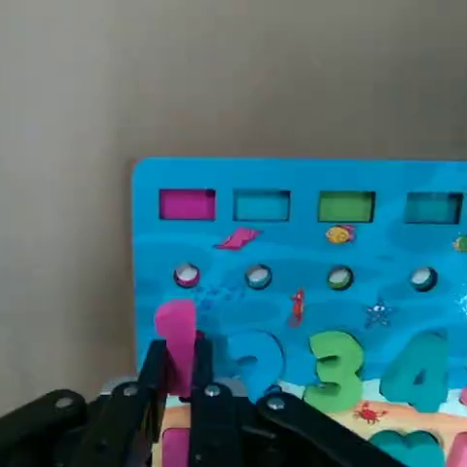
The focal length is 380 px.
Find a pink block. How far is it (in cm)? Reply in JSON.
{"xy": [176, 316], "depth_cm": 14.7}
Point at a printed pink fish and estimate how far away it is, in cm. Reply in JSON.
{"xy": [243, 235], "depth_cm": 16.5}
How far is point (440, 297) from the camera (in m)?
0.169
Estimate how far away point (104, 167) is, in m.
0.168
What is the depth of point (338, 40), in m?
0.156
